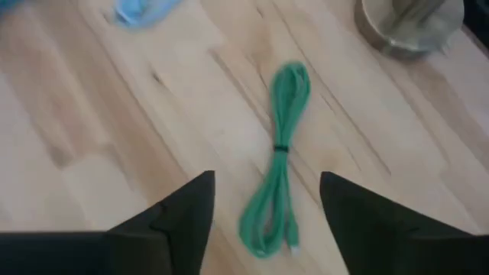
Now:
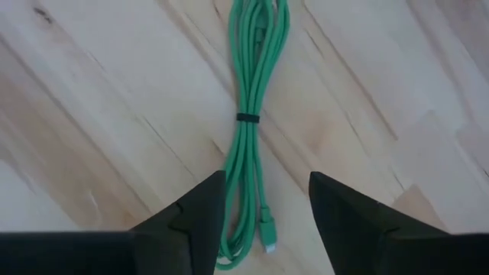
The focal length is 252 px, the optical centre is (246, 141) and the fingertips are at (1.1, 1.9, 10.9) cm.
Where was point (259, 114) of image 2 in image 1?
[289, 145]
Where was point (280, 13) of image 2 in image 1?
[304, 84]
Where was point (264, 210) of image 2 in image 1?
[291, 218]
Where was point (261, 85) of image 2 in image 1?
[291, 126]
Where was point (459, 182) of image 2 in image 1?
[444, 210]
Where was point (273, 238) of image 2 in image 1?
[296, 240]
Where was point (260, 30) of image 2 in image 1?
[291, 94]
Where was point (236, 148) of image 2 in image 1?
[272, 171]
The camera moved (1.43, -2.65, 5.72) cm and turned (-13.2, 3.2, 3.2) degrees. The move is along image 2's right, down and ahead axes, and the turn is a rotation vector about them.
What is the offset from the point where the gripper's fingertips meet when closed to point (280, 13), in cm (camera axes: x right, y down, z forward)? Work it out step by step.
Same point in image 1: (304, 84)
Lens distortion: small
Without the rotation = (304, 84) rotated by (13.2, -3.2, -3.2) degrees = (288, 16)
Shift in x = 288 - 280 = 8 px, too small to triangulate
Depth: about 13.3 cm
Right of the camera = (x - centre x) * depth / focal length = (280 - 246) * 13.3 / 252 = 1.8 cm
Down from the camera = (y - centre y) * depth / focal length = (13 - 141) * 13.3 / 252 = -6.8 cm
From the fingertips = (right, down, depth) - fingertips = (1.8, -6.8, 13.3) - (1.1, 1.9, 10.9) = (0.7, -8.7, 2.4) cm
Between the fingers? no
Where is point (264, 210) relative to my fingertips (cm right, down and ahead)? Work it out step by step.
Same point in image 1: (291, 218)
Lens distortion: small
Without the rotation = (291, 218) rotated by (13.2, -3.2, -3.2) degrees = (277, 155)
Shift in y = 155 - 210 = -55 px
Pixels from centre = 155 - 141 = 14 px
Depth = (focal length * move down - pixels from centre * move ahead) / shift = (252 * (-2.65) - 14 * 5.72) / (-55) = (-667.8 - 80.08) / (-55) = -747.88 / (-55) = 13.6 cm
Right of the camera = (x - centre x) * depth / focal length = (264 - 246) * 13.6 / 252 = 1.0 cm
Down from the camera = (y - centre y) * depth / focal length = (210 - 141) * 13.6 / 252 = 3.7 cm
From the fingertips = (right, down, depth) - fingertips = (1.0, 3.7, 13.6) - (1.1, 1.9, 10.9) = (-0.1, 1.8, 2.7) cm
Between the fingers? no
